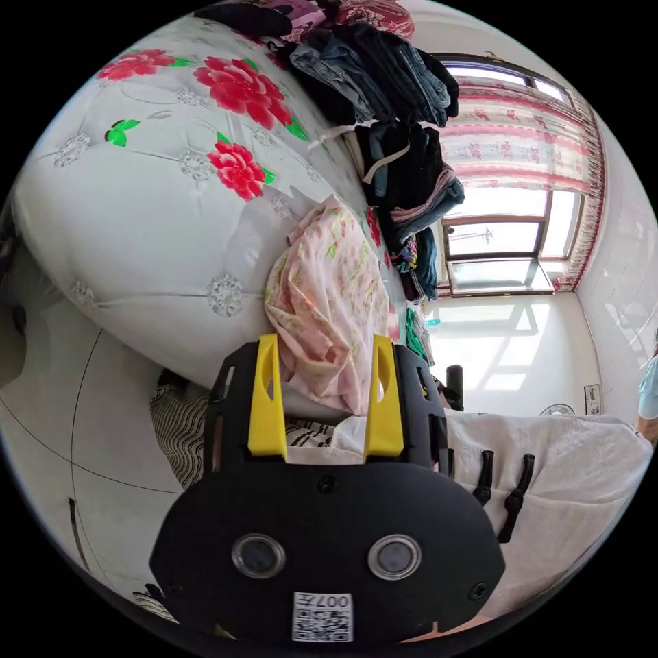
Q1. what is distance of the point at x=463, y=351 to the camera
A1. 1938 mm

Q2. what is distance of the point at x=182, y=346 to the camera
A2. 112 mm

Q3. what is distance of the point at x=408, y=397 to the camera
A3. 78 mm

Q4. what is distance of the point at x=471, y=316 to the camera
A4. 2029 mm

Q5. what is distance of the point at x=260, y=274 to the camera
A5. 162 mm

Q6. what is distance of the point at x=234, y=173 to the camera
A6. 130 mm

